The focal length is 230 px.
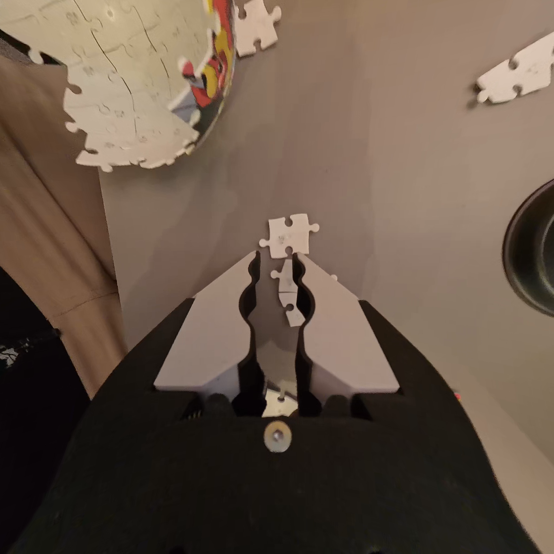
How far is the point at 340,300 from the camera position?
0.09 m

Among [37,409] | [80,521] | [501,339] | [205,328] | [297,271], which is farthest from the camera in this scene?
[37,409]

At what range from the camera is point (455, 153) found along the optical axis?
0.14m

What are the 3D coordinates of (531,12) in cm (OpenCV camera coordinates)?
(14.2, -14.8, 13.0)

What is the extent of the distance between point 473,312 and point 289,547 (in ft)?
0.57

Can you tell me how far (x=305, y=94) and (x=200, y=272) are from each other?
13.9 cm

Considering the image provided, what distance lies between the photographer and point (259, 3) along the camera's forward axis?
144 millimetres

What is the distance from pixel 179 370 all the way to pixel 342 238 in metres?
0.13

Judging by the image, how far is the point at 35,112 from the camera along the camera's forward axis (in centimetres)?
19.4

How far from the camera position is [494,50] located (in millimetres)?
134

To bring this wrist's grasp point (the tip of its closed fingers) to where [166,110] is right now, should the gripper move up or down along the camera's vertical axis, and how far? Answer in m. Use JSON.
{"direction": "up", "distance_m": 0.095}

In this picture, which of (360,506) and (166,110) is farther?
(166,110)

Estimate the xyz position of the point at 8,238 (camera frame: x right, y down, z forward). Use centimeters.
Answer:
(-22.5, -3.3, 19.5)

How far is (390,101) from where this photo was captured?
0.473 feet

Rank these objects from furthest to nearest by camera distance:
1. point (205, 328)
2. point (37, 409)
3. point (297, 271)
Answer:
point (37, 409) → point (297, 271) → point (205, 328)

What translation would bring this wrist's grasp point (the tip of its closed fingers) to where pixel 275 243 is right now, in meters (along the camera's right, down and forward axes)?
(-0.001, -0.009, 0.011)

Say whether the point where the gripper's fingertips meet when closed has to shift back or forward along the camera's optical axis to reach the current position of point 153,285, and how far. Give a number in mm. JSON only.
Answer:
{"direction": "forward", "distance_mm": 26}

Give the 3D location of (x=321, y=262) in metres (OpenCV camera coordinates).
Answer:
(0.031, -0.010, 0.162)

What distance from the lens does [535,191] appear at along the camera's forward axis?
141mm

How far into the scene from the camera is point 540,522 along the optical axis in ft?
0.53

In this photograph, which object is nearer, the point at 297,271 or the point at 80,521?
the point at 80,521

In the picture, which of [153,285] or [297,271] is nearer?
[297,271]

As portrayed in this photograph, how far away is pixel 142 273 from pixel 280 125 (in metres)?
0.14

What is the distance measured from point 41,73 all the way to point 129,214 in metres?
0.15

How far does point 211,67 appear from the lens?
0.09 meters

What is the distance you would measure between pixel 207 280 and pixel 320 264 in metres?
0.08

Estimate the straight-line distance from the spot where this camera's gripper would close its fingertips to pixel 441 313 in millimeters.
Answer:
117
